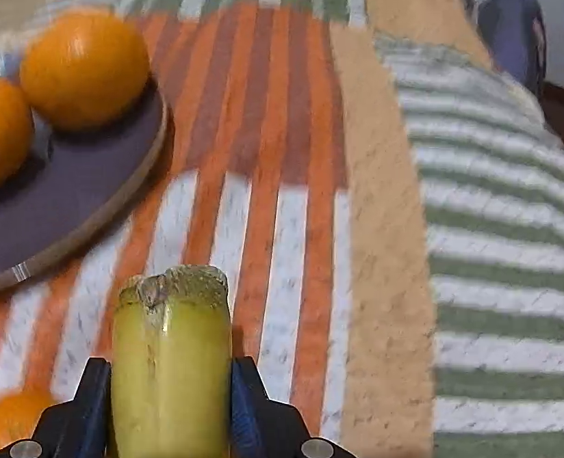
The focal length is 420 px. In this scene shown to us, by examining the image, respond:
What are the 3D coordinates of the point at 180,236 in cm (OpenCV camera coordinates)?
(-3.9, 0.3, 16.1)

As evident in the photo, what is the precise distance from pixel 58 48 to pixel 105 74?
0.088ft

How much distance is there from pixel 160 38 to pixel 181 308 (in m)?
0.24

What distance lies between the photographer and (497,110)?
0.784 feet

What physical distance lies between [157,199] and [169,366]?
9.1 centimetres

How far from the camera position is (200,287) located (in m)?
0.11

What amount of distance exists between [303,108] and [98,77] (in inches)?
4.02

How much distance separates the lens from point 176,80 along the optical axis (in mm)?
230

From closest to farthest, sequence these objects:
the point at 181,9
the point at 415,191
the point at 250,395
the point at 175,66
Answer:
the point at 250,395 → the point at 415,191 → the point at 175,66 → the point at 181,9

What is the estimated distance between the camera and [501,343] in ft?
0.50

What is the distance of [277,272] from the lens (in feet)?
0.53

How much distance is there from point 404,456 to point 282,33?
0.26 meters

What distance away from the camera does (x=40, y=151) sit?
188 millimetres

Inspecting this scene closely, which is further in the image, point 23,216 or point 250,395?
point 23,216

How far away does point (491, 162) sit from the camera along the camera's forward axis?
0.21 m

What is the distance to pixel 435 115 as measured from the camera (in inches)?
8.92

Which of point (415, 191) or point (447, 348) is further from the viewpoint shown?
point (415, 191)

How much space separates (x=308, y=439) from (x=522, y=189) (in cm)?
18.2

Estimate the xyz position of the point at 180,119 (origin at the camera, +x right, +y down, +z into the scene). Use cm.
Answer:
(-5.0, -5.7, 20.8)

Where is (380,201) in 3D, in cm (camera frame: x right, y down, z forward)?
(4.4, -1.2, 18.4)

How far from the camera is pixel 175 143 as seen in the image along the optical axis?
0.20 metres

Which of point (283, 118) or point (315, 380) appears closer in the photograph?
point (315, 380)

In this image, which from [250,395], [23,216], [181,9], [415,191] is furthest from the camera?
[181,9]
